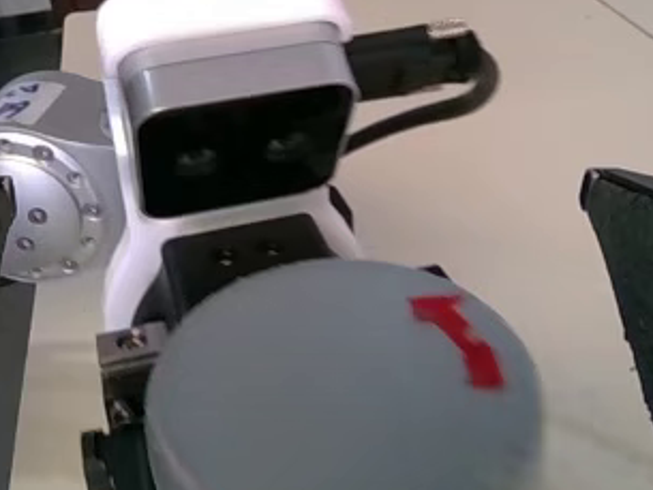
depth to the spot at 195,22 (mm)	145
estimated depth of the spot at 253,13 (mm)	148
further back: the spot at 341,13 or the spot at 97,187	spot at 97,187
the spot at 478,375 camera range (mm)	103
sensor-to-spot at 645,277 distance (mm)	95
